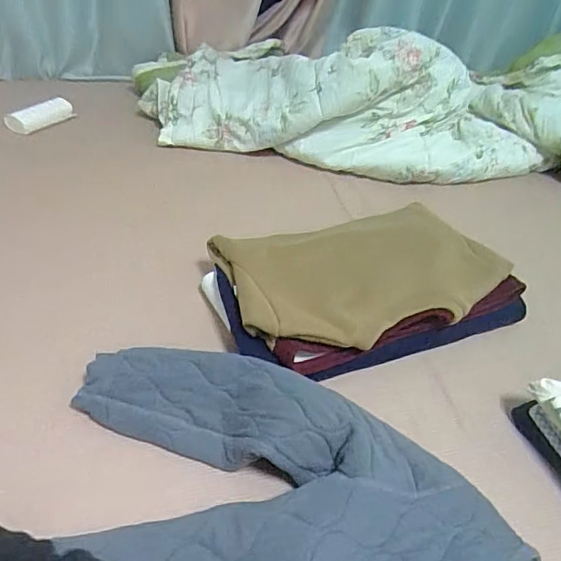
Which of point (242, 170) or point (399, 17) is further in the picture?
point (399, 17)

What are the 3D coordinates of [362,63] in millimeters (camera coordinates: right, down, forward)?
(153, -406, 926)

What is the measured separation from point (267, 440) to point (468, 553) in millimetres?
204

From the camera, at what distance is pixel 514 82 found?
44.67 inches

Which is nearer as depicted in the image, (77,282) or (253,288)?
(253,288)

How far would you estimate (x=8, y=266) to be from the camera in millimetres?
1220

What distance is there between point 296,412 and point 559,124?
35.19 inches

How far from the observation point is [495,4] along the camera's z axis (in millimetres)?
1354

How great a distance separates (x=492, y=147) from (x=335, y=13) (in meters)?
0.673

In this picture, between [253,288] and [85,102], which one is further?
[85,102]

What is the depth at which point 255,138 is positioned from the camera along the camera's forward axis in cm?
102.0

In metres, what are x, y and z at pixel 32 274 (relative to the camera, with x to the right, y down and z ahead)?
(-0.593, -0.015, 1.189)

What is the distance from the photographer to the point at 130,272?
123.2cm

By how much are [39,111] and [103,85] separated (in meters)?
0.204

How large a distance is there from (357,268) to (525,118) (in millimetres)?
668

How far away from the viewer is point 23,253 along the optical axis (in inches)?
46.86

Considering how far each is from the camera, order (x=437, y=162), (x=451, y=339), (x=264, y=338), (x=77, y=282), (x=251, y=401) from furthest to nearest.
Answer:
(x=77, y=282), (x=437, y=162), (x=451, y=339), (x=264, y=338), (x=251, y=401)

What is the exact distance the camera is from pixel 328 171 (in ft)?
3.344

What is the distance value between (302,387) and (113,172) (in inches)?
32.29

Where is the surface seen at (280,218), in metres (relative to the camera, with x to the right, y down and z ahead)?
(0.001, -0.136, 1.078)

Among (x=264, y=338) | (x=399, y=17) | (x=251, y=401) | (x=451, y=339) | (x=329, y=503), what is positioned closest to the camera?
(x=329, y=503)

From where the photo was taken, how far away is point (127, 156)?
3.663ft

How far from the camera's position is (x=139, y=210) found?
1175mm
